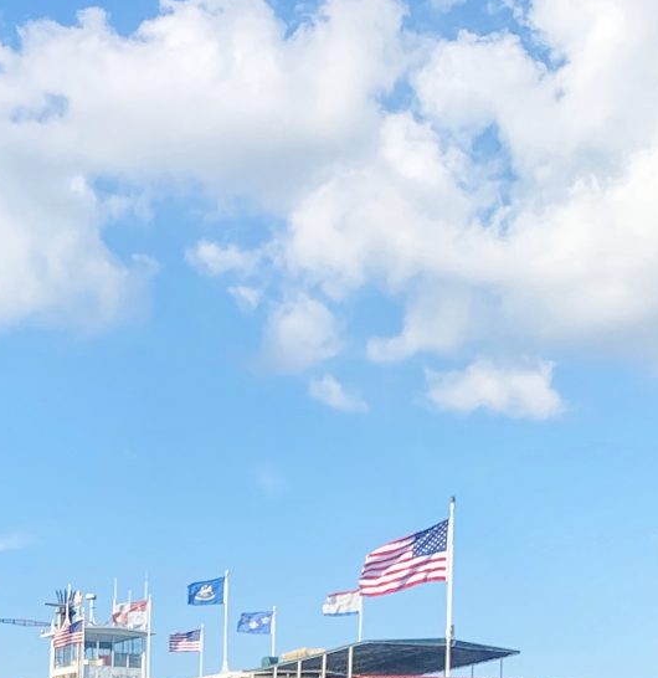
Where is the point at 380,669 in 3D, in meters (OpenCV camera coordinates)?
(1.51, 9.66, 48.70)

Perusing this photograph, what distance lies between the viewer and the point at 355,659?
47.0 metres

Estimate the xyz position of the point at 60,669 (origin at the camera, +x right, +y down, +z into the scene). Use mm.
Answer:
(-10012, 12348, 61854)

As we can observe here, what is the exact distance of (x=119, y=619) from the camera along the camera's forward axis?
58.9 m

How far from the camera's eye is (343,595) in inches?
1783

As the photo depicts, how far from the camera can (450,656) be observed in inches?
1712

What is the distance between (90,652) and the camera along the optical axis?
61277 mm

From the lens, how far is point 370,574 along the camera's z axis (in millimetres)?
41781

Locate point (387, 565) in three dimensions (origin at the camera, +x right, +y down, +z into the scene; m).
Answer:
(1.46, 5.63, 41.50)

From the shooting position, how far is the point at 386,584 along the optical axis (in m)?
41.2

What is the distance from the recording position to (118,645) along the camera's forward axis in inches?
2421

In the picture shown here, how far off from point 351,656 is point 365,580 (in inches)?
172

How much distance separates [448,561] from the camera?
40901 millimetres
